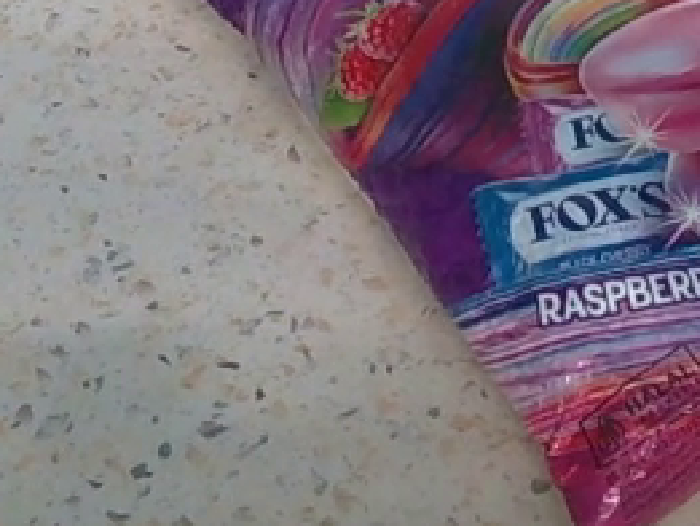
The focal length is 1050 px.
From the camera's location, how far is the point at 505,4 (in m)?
0.184

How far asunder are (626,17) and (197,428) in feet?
0.333

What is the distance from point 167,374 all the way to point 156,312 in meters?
0.012

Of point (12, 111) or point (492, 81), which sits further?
point (12, 111)

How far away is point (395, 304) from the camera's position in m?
0.188

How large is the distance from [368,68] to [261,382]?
0.187ft

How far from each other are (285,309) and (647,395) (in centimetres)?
6.6

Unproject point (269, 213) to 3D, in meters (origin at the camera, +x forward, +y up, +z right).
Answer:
(0.200, 0.010, -0.015)

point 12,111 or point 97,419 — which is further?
point 12,111

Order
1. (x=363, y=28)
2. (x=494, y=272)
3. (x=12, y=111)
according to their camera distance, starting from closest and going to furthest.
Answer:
1. (x=494, y=272)
2. (x=363, y=28)
3. (x=12, y=111)

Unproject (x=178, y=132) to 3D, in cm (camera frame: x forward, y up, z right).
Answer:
(21.2, 2.6, -3.4)

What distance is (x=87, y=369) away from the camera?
0.184 m

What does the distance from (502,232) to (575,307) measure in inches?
0.67

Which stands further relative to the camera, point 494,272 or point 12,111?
point 12,111

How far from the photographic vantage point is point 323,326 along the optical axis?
186 mm

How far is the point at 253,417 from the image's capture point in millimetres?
177

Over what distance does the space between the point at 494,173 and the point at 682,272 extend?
34 millimetres

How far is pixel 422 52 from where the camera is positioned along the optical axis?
0.182 metres

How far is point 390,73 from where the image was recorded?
183 mm

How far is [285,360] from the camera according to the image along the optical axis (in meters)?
0.183

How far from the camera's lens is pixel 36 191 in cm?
20.5

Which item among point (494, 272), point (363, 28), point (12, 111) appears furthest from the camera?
point (12, 111)

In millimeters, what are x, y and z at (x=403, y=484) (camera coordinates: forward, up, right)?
(170, -34, 9)
